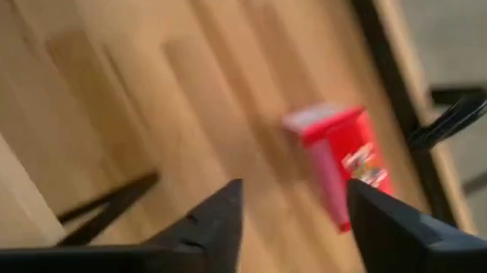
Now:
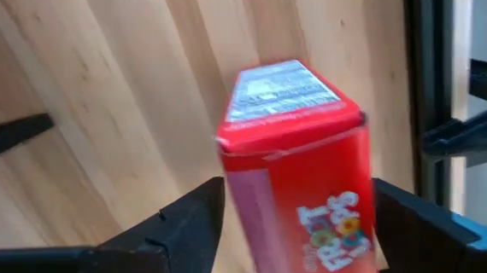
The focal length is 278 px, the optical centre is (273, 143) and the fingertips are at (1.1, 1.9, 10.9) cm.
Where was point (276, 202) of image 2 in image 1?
[333, 154]
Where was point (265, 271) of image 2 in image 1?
[331, 196]
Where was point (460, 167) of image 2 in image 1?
[443, 155]
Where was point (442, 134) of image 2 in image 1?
[421, 132]
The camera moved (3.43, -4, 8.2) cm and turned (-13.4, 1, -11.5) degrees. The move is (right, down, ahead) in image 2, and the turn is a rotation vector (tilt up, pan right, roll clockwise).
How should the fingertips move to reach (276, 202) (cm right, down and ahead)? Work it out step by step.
In image 1: (333, 154)
Lens distortion: small
Corrected for the turn = (333, 154) rotated by (13.4, -1, 11.5) degrees = (332, 100)
Shift in y = 100 - 202 = -102 px
Pixels from centre = 100 - 143 = -43 px
Depth = (focal length * move down - pixels from centre * move ahead) / shift = (278 * (-4) - (-43) * 8.2) / (-102) = (-1112 - (-352.6)) / (-102) = -759.4 / (-102) = 7.4 cm
Right of the camera = (x - centre x) * depth / focal length = (276 - 273) * 7.4 / 278 = 0.1 cm
Down from the camera = (y - centre y) * depth / focal length = (202 - 143) * 7.4 / 278 = 1.6 cm
Offset = (right, down, depth) - fingertips = (0.1, 1.6, 7.4) - (1.1, 1.9, 10.9) = (-1.0, -0.3, -3.5) cm
Would the fingertips close on that exact spot? maybe
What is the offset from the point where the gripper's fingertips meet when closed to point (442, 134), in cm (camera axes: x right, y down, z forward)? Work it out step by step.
In image 1: (421, 132)
Lens distortion: small
Corrected for the turn = (421, 132) rotated by (13.4, -1, 11.5) degrees = (424, 96)
Shift in y = 96 - 134 = -38 px
Pixels from centre = 96 - 143 = -47 px
Depth = (focal length * move down - pixels from centre * move ahead) / shift = (278 * (-4) - (-47) * 8.2) / (-38) = (-1112 - (-385.4)) / (-38) = -726.6 / (-38) = 19.1 cm
Right of the camera = (x - centre x) * depth / focal length = (442 - 273) * 19.1 / 278 = 11.6 cm
Down from the camera = (y - centre y) * depth / focal length = (134 - 143) * 19.1 / 278 = -0.6 cm
Offset = (right, down, depth) - fingertips = (11.6, -0.6, 19.1) - (1.1, 1.9, 10.9) = (10.5, -2.5, 8.2) cm
Would the fingertips close on that exact spot? no
